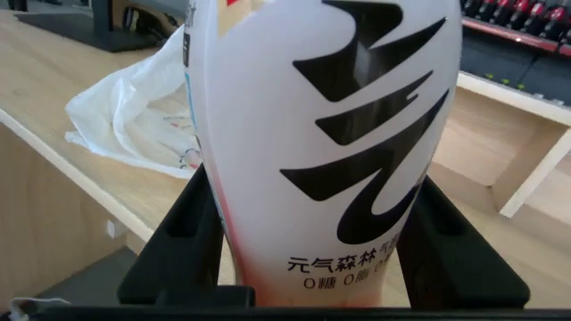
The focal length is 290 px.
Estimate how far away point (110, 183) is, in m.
0.290
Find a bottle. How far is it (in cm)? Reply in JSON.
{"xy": [322, 77], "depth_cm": 5.5}
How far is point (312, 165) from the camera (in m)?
0.064
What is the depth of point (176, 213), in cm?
8.5
